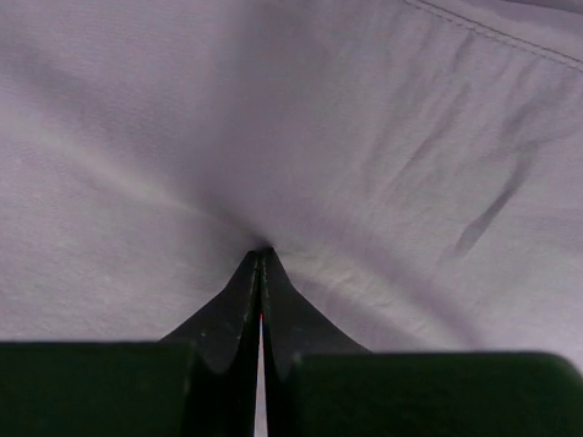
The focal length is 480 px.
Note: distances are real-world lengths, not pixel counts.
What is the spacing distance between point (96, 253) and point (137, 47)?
0.212ft

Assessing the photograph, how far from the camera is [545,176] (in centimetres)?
14.1

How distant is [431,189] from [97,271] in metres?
0.10

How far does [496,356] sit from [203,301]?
0.13 m

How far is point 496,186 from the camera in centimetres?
14.1

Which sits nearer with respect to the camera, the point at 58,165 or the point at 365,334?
the point at 58,165

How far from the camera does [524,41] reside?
12.2 cm

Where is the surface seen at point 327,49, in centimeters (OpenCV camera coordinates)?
(0.9, -4.3, 12.0)

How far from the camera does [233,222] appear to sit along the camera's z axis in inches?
5.62

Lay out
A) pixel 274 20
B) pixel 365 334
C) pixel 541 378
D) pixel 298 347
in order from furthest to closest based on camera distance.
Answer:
pixel 365 334 > pixel 274 20 > pixel 298 347 > pixel 541 378

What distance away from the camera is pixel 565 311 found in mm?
165

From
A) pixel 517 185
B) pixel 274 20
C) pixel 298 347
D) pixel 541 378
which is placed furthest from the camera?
pixel 517 185

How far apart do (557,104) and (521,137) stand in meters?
0.01

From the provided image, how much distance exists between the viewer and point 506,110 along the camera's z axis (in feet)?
0.43

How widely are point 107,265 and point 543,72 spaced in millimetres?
135

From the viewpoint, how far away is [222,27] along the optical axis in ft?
0.38

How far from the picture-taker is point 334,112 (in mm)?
127

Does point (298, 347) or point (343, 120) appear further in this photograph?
point (343, 120)

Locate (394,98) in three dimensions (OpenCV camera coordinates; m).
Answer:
(0.027, -0.031, 0.126)

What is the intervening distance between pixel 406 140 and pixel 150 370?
0.365 feet

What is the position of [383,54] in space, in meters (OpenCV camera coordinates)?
(0.023, -0.042, 0.122)

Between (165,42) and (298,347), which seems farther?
(165,42)

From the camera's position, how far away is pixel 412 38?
0.394 ft
